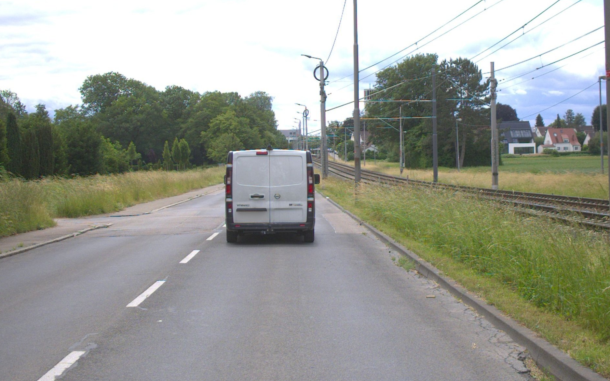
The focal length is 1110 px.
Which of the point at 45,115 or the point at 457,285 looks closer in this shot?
the point at 457,285

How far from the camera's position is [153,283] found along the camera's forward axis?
15.3 meters

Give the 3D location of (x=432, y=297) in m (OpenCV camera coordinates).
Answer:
(1.56, 1.30, 13.62)

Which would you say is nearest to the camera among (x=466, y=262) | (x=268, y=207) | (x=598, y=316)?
(x=598, y=316)

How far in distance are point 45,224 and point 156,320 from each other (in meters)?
19.9

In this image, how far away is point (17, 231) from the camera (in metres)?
27.5

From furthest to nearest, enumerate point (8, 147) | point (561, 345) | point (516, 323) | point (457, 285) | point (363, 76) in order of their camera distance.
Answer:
point (8, 147)
point (363, 76)
point (457, 285)
point (516, 323)
point (561, 345)

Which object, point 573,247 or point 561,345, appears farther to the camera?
point 573,247

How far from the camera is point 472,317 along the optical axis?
11664 mm

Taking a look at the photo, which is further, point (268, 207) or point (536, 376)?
point (268, 207)

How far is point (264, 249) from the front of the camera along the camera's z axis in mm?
21471

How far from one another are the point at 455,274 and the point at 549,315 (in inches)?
171

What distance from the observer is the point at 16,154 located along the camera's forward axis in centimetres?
5846

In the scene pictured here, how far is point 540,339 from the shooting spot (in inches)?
374

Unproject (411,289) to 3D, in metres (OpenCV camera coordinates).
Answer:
(1.38, 1.27, 14.45)

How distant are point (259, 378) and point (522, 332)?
2.90 m

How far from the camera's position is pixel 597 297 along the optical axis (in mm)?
9478

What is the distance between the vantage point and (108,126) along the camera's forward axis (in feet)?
241

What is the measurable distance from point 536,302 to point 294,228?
1048 cm

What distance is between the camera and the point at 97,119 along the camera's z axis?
73.4 metres

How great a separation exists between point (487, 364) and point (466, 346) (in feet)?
2.82

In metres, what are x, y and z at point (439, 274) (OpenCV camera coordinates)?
(1.90, 1.18, 15.85)

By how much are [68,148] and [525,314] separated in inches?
2467
